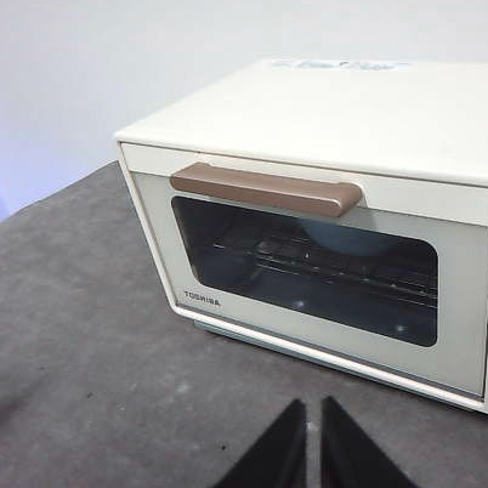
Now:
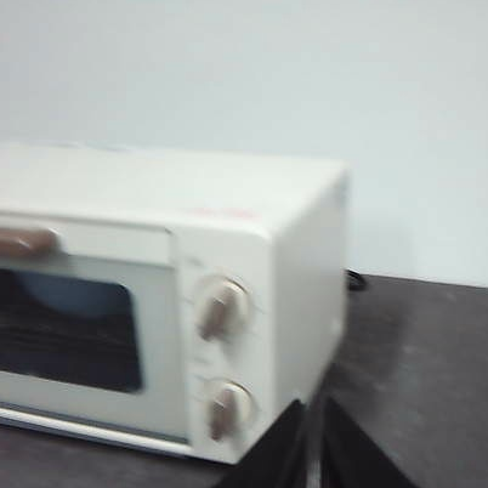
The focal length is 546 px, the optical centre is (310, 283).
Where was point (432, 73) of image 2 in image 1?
out of view
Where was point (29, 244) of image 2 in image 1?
[341, 204]
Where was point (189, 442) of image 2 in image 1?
[482, 399]
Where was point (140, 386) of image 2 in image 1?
[435, 342]
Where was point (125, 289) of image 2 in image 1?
[429, 246]
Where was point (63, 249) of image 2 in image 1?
[362, 202]
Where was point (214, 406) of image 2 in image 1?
out of view
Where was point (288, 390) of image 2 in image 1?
out of view
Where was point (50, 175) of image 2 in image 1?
[330, 114]
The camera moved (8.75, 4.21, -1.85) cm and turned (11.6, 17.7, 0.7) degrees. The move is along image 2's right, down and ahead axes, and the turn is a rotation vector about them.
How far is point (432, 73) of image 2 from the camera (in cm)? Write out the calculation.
In image 1: out of view, so can't triangulate
Estimated depth ≈ 64.9 cm
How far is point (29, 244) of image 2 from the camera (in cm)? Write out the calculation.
In image 1: (341, 204)
Lens distortion: small
Without the rotation = (341, 204) rotated by (-11.6, -17.7, -0.7) degrees = (169, 316)
Shift in x = 169 - 29 = 140 px
Pixels from centre = 169 - 310 = -141 px
Depth = (focal length × move right - pixels from centre × move ahead) / shift = (546 × 8.75 - (-141) × (-1.85)) / 140 = (4777.5 - 260.85) / 140 = 4516.65 / 140 = 32.3 cm
